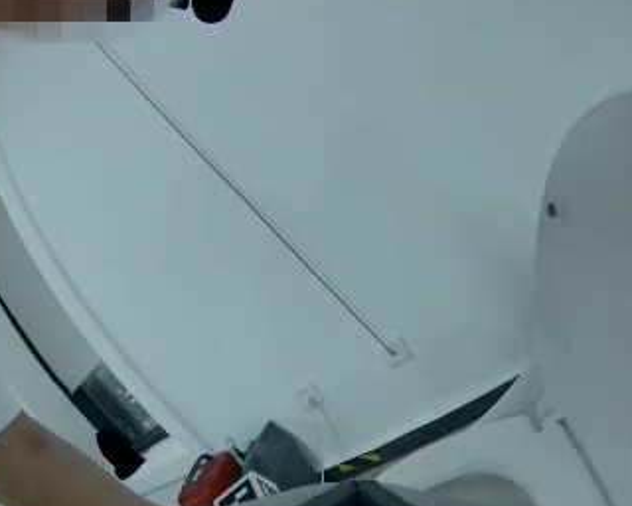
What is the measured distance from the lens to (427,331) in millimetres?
851

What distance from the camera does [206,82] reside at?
0.850m

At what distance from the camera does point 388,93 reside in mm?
791

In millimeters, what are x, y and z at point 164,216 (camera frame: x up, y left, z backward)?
(127, 468, -920)

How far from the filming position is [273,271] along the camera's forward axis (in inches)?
35.17

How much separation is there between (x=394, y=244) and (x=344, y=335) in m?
0.313

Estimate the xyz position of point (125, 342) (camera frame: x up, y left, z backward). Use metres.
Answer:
(-0.300, 0.729, -1.013)

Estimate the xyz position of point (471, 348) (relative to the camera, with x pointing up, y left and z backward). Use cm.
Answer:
(-29.2, -49.9, -83.9)

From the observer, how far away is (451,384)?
85.9cm

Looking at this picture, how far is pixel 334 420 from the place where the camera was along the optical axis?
923 millimetres

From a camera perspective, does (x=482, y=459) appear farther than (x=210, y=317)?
No

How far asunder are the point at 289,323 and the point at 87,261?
77.9cm

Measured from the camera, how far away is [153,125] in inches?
34.91

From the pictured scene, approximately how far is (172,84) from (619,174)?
3.462ft

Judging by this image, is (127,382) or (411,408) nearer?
(411,408)

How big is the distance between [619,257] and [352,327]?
2.489ft

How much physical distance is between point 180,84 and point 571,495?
1.249 meters

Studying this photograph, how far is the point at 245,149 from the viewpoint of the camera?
2.825 ft

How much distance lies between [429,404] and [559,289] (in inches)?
30.68

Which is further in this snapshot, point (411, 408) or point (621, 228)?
point (411, 408)

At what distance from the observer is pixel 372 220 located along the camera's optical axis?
0.838m

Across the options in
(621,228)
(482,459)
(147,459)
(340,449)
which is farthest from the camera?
(147,459)

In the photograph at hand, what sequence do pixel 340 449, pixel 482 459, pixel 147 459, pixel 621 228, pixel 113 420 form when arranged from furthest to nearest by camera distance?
pixel 113 420, pixel 147 459, pixel 340 449, pixel 482 459, pixel 621 228
